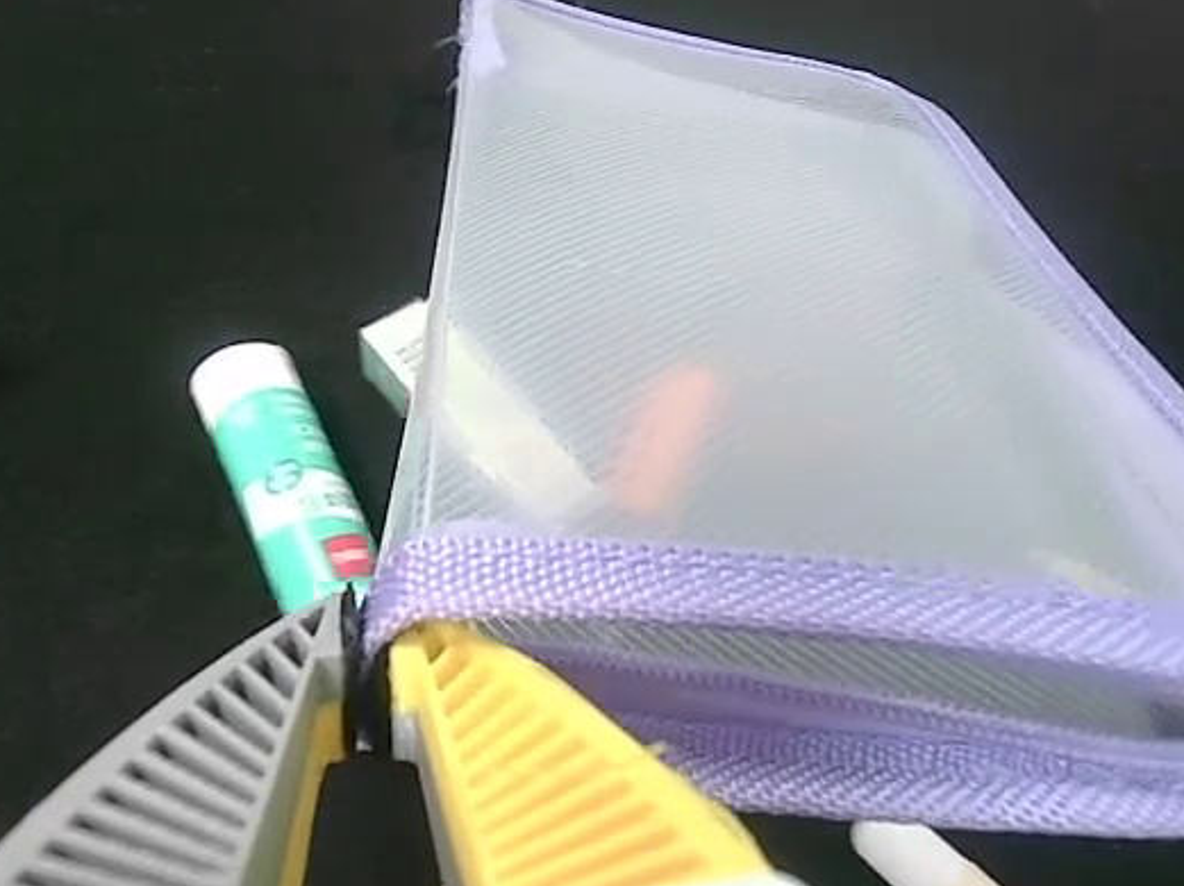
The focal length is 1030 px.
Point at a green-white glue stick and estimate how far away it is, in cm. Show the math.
Pixel: (296, 498)
Edge pixels: (235, 495), (333, 454)
Span in pixels = √((333 - 235)² + (495 - 454)²) = 106 px
Physical span ≈ 2.0 cm
Distance = focal length × physical span / span in pixels = 1030 × 2.0 / 106 = 19.4 cm
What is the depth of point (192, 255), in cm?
24.9
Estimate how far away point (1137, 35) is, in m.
0.311
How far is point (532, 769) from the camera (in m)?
0.099
